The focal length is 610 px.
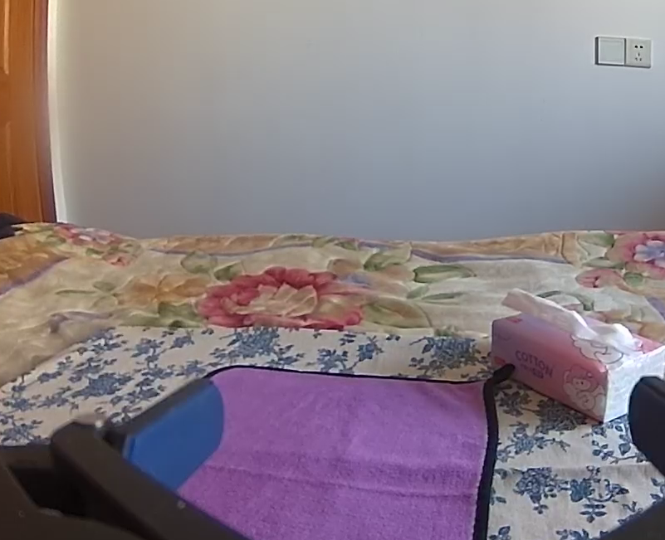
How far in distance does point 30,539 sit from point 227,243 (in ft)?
3.708

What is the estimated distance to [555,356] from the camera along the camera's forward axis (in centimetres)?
52.4

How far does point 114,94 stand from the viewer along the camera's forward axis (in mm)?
1997

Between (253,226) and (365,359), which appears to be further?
(253,226)

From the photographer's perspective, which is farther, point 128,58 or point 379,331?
point 128,58

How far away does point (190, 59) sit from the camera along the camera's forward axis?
6.225 feet

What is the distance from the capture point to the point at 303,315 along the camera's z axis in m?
0.853

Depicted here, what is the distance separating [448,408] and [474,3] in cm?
146.4

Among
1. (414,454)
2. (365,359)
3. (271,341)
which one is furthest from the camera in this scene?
(271,341)

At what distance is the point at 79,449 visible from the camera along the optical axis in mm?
83

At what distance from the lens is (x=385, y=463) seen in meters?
0.448

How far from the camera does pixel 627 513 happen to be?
1.192ft

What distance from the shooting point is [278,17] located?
1.794 m

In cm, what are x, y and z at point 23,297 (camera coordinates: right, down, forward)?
(-48.5, 4.7, 87.4)

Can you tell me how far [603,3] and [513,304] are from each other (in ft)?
4.622

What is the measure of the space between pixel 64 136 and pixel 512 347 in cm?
199.9

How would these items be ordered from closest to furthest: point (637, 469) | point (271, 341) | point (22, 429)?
point (637, 469), point (22, 429), point (271, 341)

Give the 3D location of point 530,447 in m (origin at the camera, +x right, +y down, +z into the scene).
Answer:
(0.156, 0.146, 0.465)

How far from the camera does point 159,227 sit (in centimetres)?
209.4

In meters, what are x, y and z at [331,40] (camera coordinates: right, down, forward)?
(-0.016, -0.693, 1.776)

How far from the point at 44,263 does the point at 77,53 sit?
4.297ft

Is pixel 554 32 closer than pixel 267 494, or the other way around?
pixel 267 494

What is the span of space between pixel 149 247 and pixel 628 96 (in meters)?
1.376
